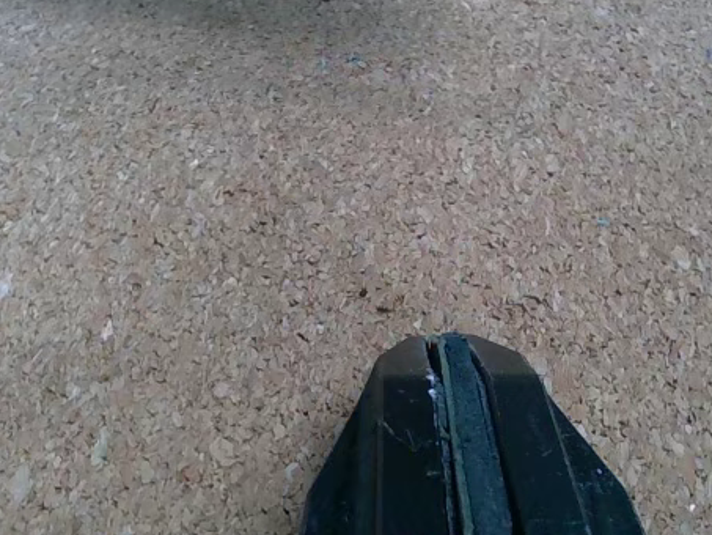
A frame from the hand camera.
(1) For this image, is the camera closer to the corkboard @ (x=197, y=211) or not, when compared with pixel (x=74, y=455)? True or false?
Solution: false
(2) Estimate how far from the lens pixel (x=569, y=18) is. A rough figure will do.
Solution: In camera coordinates, pixel (x=569, y=18) has a depth of 146 mm.
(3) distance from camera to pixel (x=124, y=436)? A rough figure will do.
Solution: In this image, the depth of pixel (x=124, y=436) is roughly 104 mm.
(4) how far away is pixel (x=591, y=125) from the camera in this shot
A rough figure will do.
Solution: The range from the camera to pixel (x=591, y=125) is 129 mm.
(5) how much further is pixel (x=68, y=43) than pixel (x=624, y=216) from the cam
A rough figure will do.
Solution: Along the optical axis, pixel (x=68, y=43) is offset behind pixel (x=624, y=216) by 37 mm.
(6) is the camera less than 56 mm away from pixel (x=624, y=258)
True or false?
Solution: false
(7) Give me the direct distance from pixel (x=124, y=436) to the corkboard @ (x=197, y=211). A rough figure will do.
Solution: Between pixel (x=124, y=436) and the corkboard @ (x=197, y=211), the distance is 46 mm.
